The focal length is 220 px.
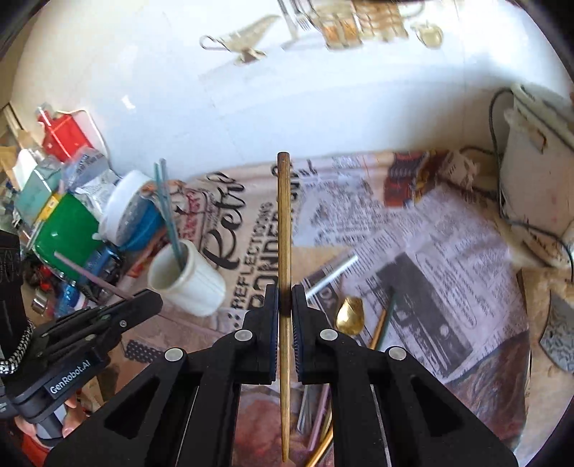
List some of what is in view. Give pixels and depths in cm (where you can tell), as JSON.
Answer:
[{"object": "green box", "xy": [65, 230]}, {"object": "gold spoon", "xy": [351, 316], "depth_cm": 23.5}, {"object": "dark green chopstick", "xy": [389, 313], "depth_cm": 22.9}, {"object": "white chopstick", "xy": [334, 275], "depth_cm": 28.7}, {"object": "white-rimmed blue tub", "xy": [133, 216], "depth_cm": 42.8}, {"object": "gold-brown chopstick", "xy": [284, 230], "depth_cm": 12.1}]

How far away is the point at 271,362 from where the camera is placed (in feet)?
0.218

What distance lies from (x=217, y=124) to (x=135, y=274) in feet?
1.242

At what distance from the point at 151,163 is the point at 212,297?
38.8cm

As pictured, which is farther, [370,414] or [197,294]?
[197,294]

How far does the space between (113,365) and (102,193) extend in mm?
374

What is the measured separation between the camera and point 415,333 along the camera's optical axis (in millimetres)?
205

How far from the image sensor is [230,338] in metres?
0.074

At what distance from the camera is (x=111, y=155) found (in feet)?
1.468

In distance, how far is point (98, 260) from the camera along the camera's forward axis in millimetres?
406

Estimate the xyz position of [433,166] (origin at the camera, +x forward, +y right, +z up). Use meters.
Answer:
(0.315, 0.276, 0.128)

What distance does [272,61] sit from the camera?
0.257 metres

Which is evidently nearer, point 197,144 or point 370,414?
point 370,414

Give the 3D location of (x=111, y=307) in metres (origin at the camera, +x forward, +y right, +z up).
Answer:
(0.122, -0.125, -0.052)

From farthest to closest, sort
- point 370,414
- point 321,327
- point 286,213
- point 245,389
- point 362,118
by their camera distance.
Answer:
1. point 362,118
2. point 245,389
3. point 286,213
4. point 321,327
5. point 370,414

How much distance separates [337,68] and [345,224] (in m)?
0.244

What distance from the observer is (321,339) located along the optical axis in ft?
0.242

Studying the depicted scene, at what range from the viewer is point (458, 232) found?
251mm
